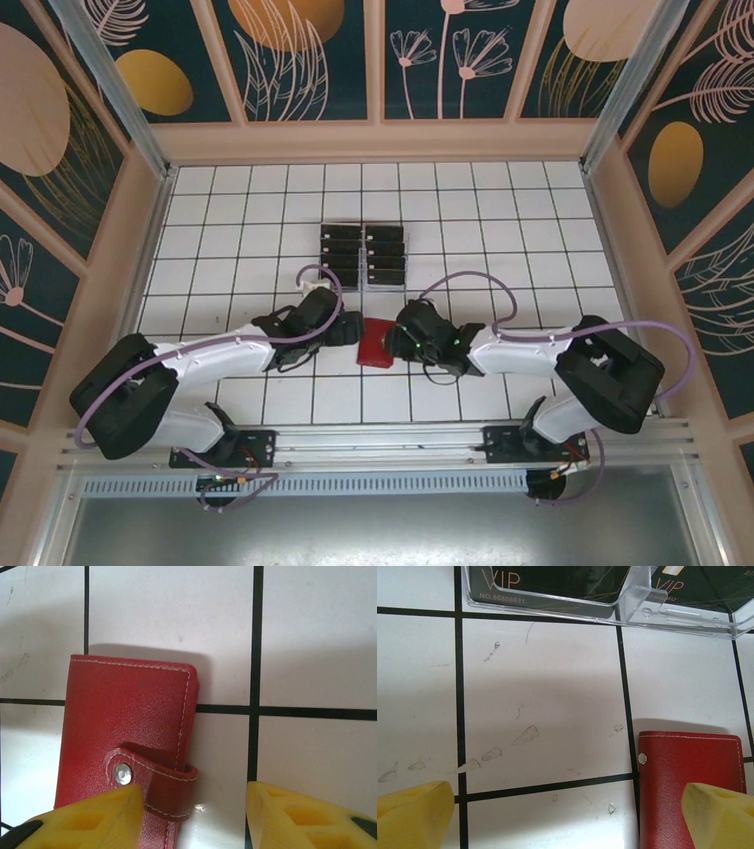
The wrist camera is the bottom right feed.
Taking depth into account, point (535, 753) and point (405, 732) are 3 inches apart.
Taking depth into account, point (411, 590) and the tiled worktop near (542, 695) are 4 inches apart.
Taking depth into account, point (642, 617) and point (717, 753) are 4 inches apart.
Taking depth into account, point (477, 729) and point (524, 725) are 1 inch apart.
